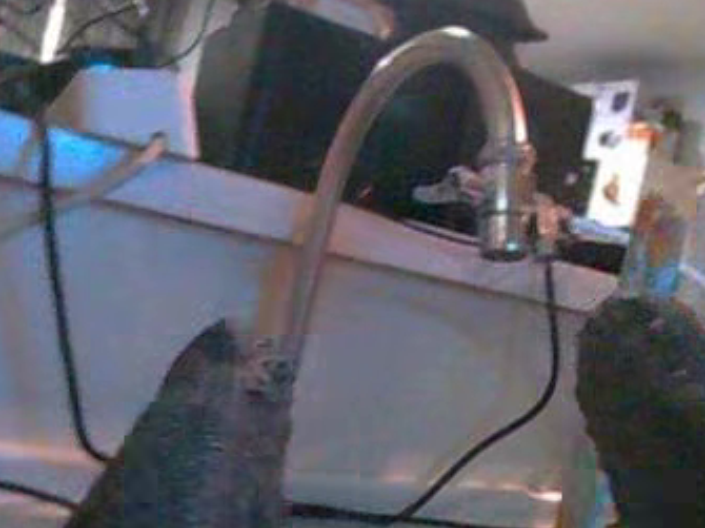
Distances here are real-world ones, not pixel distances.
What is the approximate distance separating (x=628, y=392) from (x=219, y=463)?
0.043 metres

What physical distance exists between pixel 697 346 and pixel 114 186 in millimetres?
450

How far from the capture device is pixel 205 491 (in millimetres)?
68

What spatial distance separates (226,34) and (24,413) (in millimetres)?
359

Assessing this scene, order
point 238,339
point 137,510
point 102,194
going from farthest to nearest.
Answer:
point 102,194 → point 238,339 → point 137,510

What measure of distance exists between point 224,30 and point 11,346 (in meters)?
0.344

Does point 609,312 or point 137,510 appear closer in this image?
point 137,510

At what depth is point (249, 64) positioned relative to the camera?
64.6 centimetres

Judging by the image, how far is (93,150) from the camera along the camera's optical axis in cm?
48.9

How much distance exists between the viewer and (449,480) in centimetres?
68.3

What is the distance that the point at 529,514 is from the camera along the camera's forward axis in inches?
28.32

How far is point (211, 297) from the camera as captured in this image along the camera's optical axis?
56.4 centimetres

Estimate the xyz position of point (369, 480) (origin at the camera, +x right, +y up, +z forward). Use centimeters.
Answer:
(1.3, -16.9, 65.1)

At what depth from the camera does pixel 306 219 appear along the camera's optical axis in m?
0.562

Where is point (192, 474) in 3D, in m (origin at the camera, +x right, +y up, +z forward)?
(-0.013, -0.017, 0.070)

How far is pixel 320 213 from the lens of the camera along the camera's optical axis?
0.542 m

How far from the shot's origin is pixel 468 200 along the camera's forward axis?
0.403 m

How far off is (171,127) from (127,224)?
0.238 ft

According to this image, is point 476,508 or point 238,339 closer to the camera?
point 238,339

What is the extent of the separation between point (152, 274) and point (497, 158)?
9.76 inches

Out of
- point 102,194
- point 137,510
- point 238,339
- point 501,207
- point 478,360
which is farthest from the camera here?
point 478,360

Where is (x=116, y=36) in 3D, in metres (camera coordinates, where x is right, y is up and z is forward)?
(-0.138, 0.132, 0.506)

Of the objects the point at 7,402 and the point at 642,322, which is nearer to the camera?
the point at 642,322
